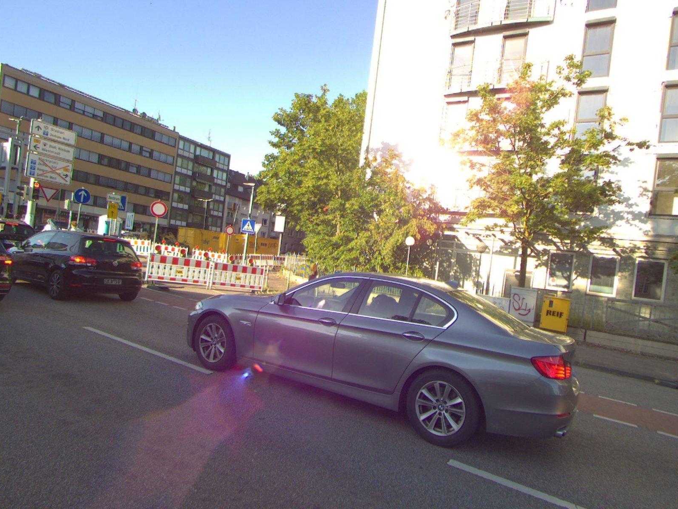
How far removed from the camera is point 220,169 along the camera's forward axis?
78110mm

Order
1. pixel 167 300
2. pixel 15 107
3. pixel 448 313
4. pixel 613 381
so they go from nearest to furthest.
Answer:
pixel 448 313, pixel 613 381, pixel 167 300, pixel 15 107

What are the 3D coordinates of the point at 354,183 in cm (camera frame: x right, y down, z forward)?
(73, -303, 1877)

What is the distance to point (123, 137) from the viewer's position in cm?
6192

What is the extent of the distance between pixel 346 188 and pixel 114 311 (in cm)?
1249

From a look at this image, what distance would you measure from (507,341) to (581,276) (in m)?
16.0

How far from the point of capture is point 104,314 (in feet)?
27.0

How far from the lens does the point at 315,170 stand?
2097cm

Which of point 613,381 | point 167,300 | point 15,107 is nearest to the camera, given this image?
point 613,381

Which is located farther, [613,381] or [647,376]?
[647,376]

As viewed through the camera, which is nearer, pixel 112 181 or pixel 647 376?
pixel 647 376

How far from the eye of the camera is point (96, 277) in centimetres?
915

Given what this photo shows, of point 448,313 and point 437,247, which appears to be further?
point 437,247

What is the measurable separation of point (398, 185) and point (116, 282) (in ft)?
37.9

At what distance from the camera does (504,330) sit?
383cm

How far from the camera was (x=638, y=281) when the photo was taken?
1622 cm

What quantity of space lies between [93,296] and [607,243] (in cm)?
1814

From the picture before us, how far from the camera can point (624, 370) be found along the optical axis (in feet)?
30.8

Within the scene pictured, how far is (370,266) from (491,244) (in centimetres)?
511

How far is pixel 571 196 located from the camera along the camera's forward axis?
12.6 metres

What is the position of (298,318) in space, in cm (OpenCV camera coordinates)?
(-45, 68, 465)

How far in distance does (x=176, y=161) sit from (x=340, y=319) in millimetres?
72477

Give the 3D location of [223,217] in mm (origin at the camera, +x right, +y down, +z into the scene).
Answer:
(-21666, -6712, 79697)
